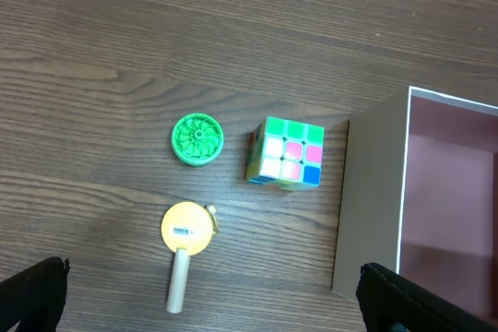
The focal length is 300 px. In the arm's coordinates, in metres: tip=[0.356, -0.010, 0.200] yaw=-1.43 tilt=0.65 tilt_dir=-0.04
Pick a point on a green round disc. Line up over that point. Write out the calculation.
Green round disc: pixel (197, 133)
Spot straight below the gripper: (184, 239)
Error right in the picture: about 0.009 m
Error up in the picture: about 0.102 m
Picture right, in the arm's axes = (cos(yaw), sin(yaw)) = (cos(-1.43), sin(-1.43)) = (0.140, -0.990)
Picture up, in the arm's axes = (-sin(yaw), cos(yaw)) = (0.990, 0.140)
Move = error right * picture right + error up * picture up = 0.009 * (0.140, -0.990) + 0.102 * (0.990, 0.140) = (0.102, 0.005) m
New position = tip + move = (0.356, -0.010) + (0.102, 0.005) = (0.458, -0.005) m
Length of the move = sqrt(0.102^2 + 0.005^2) = 0.102 m
Already lined up (within 0.02 m)? 0.102 >= 0.02, so no
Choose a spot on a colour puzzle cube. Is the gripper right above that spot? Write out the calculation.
Colour puzzle cube: pixel (285, 141)
Spot straight below the gripper: (184, 239)
Error right in the picture: about 0.086 m
Error up in the picture: about 0.088 m
Picture right, in the arm's axes = (cos(yaw), sin(yaw)) = (cos(-1.43), sin(-1.43)) = (0.140, -0.990)
Picture up, in the arm's axes = (-sin(yaw), cos(yaw)) = (0.990, 0.140)
Move = error right * picture right + error up * picture up = 0.086 * (0.140, -0.990) + 0.088 * (0.990, 0.140) = (0.099, -0.073) m
New position = tip + move = (0.356, -0.010) + (0.099, -0.073) = (0.455, -0.083) m
Length of the move = sqrt(0.099^2 + (-0.073)^2) = 0.123 m
Lined up (within 0.02 m)? 0.123 >= 0.02, so no
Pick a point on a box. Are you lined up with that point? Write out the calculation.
Box: pixel (422, 226)
Spot straight below the gripper: (184, 239)
Error right in the picture: about 0.265 m
Error up in the picture: about 0.012 m
Picture right, in the arm's axes = (cos(yaw), sin(yaw)) = (cos(-1.43), sin(-1.43)) = (0.140, -0.990)
Picture up, in the arm's axes = (-sin(yaw), cos(yaw)) = (0.990, 0.140)
Move = error right * picture right + error up * picture up = 0.265 * (0.140, -0.990) + 0.012 * (0.990, 0.140) = (0.049, -0.261) m
New position = tip + move = (0.356, -0.010) + (0.049, -0.261) = (0.405, -0.271) m
Length of the move = sqrt(0.049^2 + (-0.261)^2) = 0.266 m
Lined up (within 0.02 m)? 0.266 >= 0.02, so no
